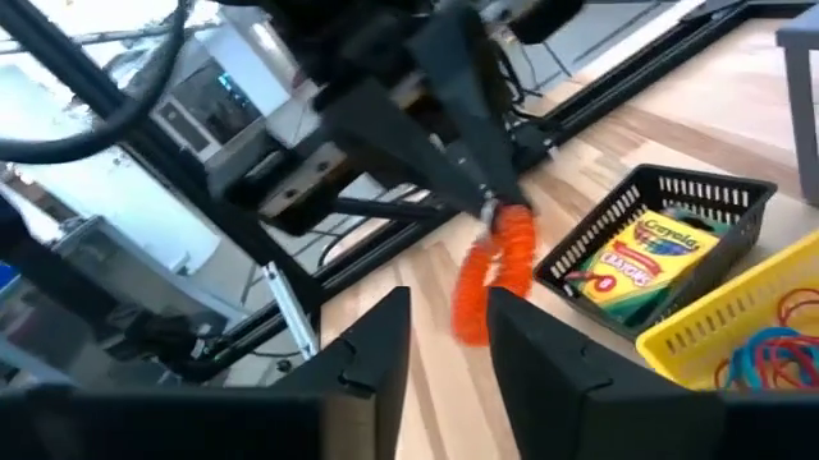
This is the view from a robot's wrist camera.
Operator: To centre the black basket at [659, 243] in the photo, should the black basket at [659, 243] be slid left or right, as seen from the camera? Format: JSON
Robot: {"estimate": "left"}
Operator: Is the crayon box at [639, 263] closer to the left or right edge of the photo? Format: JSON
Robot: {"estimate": "right"}
